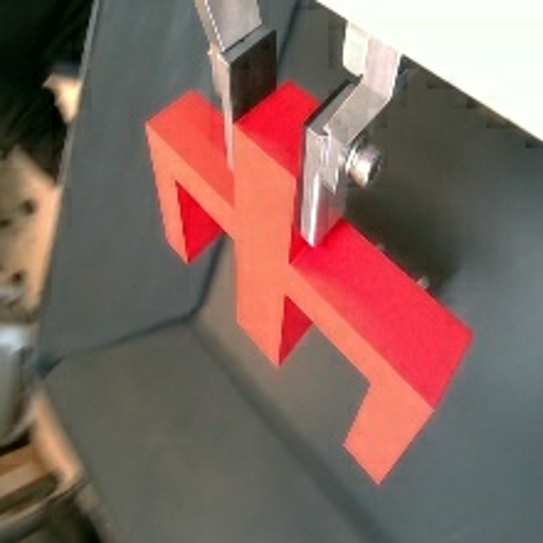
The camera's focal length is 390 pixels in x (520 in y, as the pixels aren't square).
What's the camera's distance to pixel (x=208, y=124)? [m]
0.177m

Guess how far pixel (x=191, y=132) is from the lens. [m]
0.175m

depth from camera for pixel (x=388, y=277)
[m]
0.134m

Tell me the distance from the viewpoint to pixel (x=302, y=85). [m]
0.449m

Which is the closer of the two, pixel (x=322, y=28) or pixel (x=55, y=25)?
pixel (x=322, y=28)

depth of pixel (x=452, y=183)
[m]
0.367m

